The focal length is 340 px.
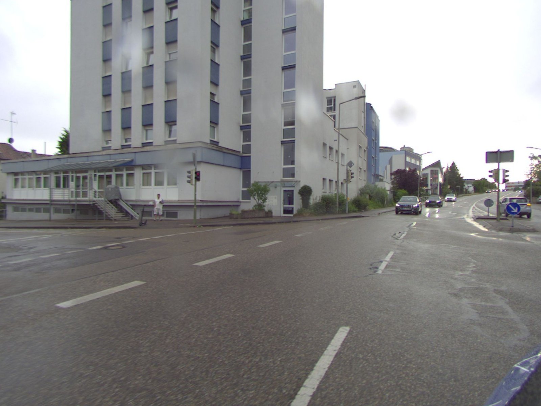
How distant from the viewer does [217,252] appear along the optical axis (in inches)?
330

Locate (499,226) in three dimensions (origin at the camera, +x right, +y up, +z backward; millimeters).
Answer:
(11085, -1075, -16840)

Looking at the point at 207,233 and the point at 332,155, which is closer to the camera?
the point at 207,233

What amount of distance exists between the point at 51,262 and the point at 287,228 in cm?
979

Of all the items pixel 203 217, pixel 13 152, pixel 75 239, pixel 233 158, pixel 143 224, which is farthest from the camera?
pixel 13 152

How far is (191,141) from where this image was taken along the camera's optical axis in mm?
22872

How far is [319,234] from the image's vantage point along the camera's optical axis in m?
12.7

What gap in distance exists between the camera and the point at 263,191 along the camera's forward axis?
846 inches

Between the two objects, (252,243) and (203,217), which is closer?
(252,243)

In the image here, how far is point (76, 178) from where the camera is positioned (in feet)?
95.8

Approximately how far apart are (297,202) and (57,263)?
19.1m

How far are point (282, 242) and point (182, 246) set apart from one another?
122 inches

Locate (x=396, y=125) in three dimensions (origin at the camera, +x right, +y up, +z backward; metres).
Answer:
(20.14, 12.03, -54.55)

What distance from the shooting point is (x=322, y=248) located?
941 centimetres

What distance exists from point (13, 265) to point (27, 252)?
2.13m

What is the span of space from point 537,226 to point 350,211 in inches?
461

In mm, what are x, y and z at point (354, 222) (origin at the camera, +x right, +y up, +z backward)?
(4480, -1004, -18176)

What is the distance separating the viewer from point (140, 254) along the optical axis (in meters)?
8.13

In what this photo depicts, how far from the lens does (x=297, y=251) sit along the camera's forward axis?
866cm

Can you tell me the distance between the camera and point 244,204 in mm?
27045

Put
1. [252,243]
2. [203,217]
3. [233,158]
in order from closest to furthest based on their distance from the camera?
[252,243], [203,217], [233,158]

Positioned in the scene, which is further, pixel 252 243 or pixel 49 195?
pixel 49 195

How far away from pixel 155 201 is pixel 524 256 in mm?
19449
